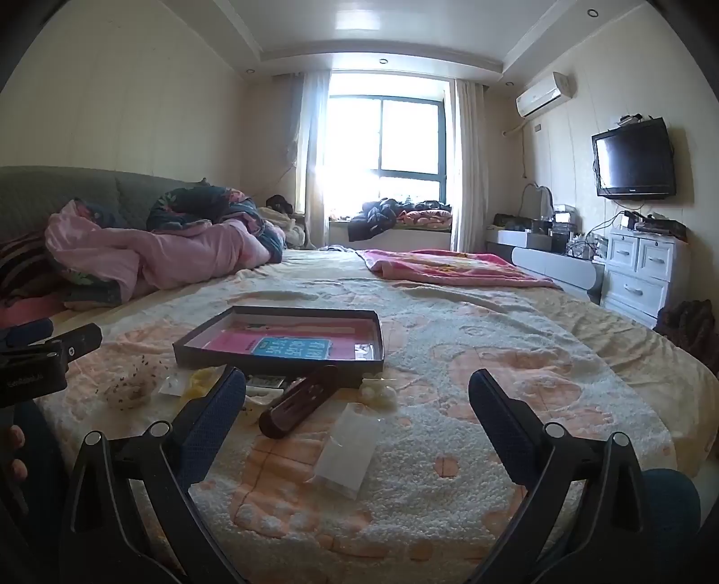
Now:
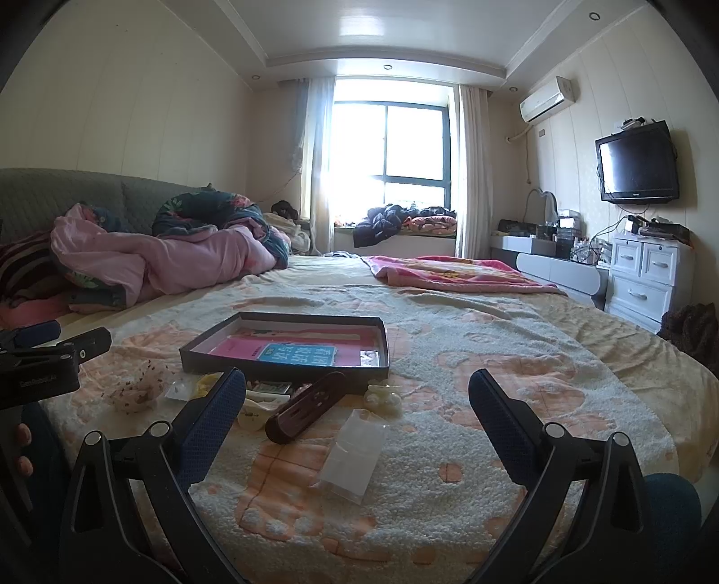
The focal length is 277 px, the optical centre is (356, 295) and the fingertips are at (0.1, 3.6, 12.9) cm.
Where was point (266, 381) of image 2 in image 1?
[260, 374]
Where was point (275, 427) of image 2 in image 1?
[268, 421]
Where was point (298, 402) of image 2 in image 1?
[292, 396]
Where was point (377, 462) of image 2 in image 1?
[372, 456]
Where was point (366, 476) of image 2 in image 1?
[361, 470]
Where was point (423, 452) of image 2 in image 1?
[418, 446]
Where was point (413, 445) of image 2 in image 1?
[409, 439]
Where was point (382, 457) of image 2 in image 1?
[377, 451]
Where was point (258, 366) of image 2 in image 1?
[252, 360]
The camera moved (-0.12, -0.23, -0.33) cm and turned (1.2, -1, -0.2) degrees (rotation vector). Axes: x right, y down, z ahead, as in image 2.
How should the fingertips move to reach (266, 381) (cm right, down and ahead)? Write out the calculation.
In image 1: (260, 374)
Lens distortion: small
Corrected for the turn = (260, 374) rotated by (-1.2, 1, 0.2) degrees = (265, 379)
Parallax in y = 379 − 381 = -2 px, too small to triangulate
Estimated depth ≈ 33.2 cm
Right of the camera ≈ -11.6 cm
Down from the camera ≈ 11.1 cm
Offset = (right, down, depth) − fingertips = (-11.6, 11.1, 33.2) − (0.1, 3.6, 12.9) = (-11.7, 7.5, 20.3) cm
Is that point where the fingertips would close? no
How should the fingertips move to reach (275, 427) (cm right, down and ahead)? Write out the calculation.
In image 1: (268, 421)
Lens distortion: too large to triangulate
Estimated depth ≈ 22.6 cm
Right of the camera ≈ -7.5 cm
Down from the camera ≈ 12.2 cm
Offset = (right, down, depth) − fingertips = (-7.5, 12.2, 22.6) − (0.1, 3.6, 12.9) = (-7.6, 8.6, 9.7) cm
Is that point where the fingertips would close? no
